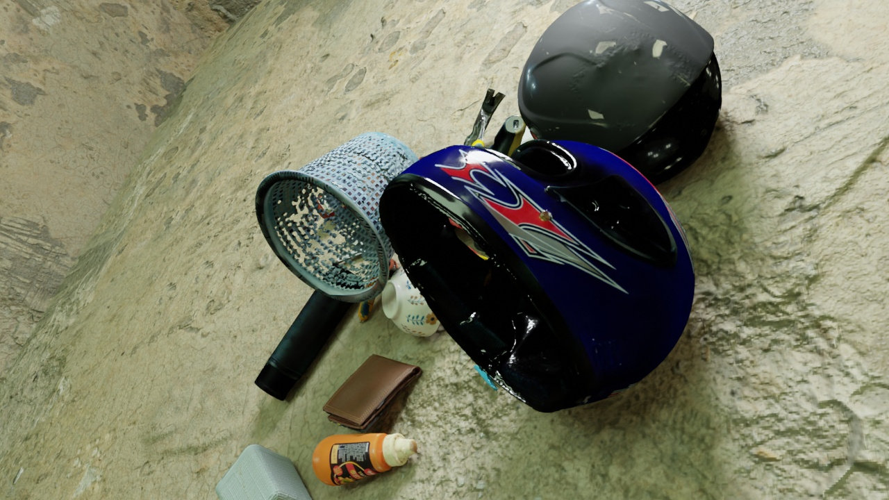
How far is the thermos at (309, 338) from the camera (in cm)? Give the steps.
Edge pixels: (333, 298), (268, 394)
True size across the view ~ 19.9 cm
Apparent size = sqrt((333 - 268)**2 + (394 - 298)**2) = 116 px
Focal length ~ 640 px
Depth = focal length * true size / apparent size = 640 * 19.9 / 116 = 109.8 cm
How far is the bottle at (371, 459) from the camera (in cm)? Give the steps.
Edge pixels: (312, 456), (417, 451)
True size across the view ~ 13.9 cm
Apparent size = sqrt((417 - 312)**2 + (456 - 451)**2) = 105 px
Depth = focal length * true size / apparent size = 640 * 13.9 / 105 = 84.7 cm
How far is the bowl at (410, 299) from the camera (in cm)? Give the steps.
Edge pixels: (391, 276), (433, 334)
True size across the view ~ 10.5 cm
Apparent size = sqrt((433 - 391)**2 + (334 - 276)**2) = 72 px
Depth = focal length * true size / apparent size = 640 * 10.5 / 72 = 93.3 cm
